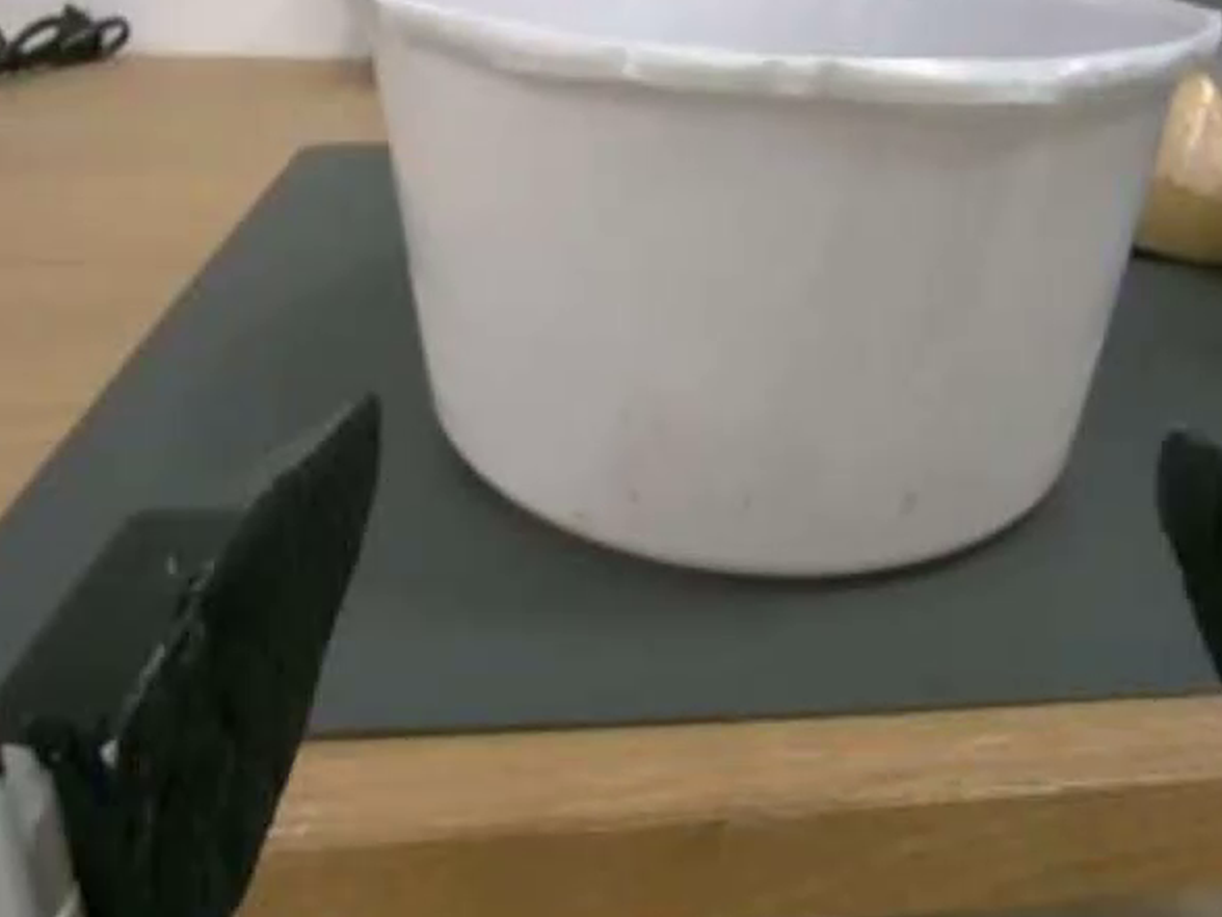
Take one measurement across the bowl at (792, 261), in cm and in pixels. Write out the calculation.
True size ≈ 17.2 cm
Edge pixels: (404, 235), (1119, 284)
Apparent size = sqrt((1119 - 404)^2 + (284 - 235)^2) = 717 px
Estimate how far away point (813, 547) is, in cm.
23.5
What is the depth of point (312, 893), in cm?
18.6
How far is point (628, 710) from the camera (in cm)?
21.0
